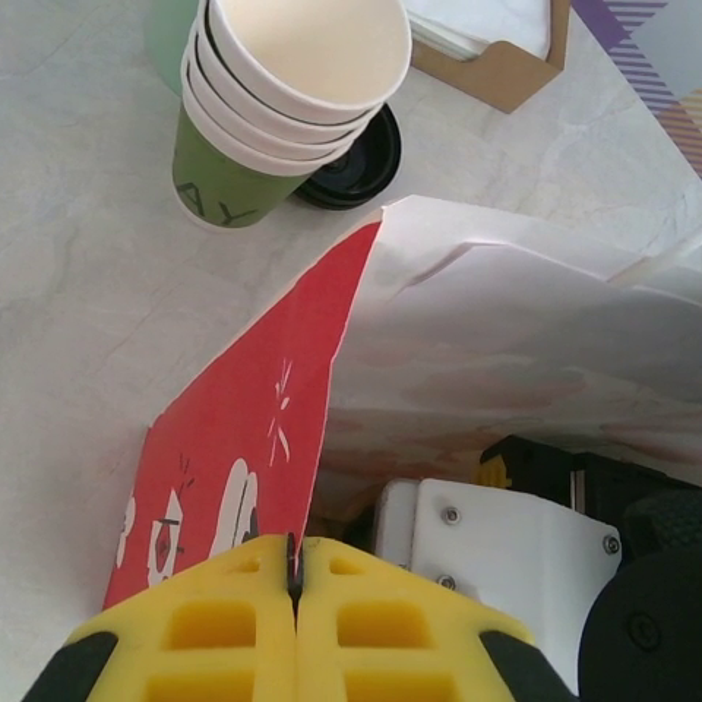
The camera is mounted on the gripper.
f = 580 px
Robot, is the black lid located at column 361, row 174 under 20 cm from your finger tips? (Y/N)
N
